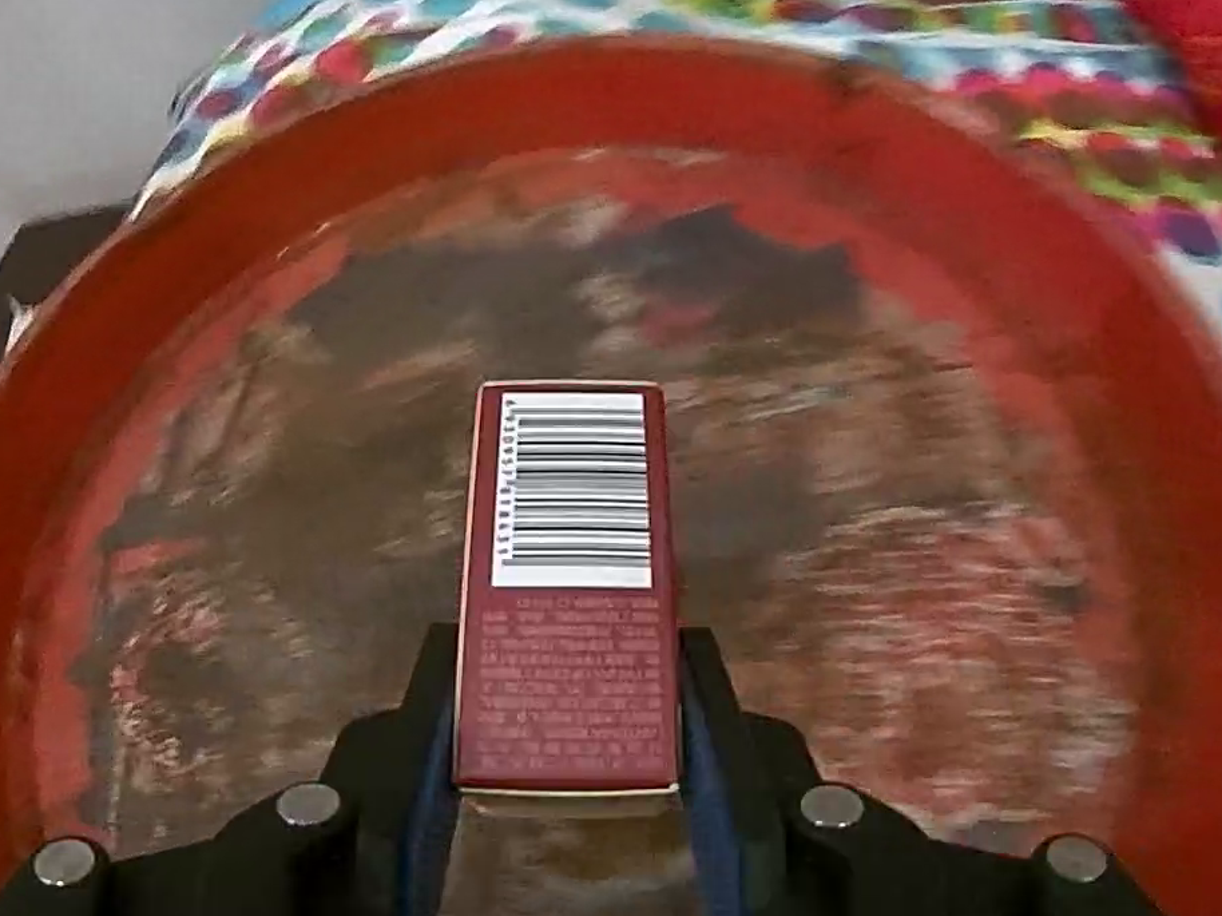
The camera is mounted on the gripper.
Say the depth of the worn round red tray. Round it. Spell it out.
seventeen centimetres

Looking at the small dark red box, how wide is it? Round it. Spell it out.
three centimetres

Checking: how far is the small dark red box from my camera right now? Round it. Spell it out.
eleven centimetres

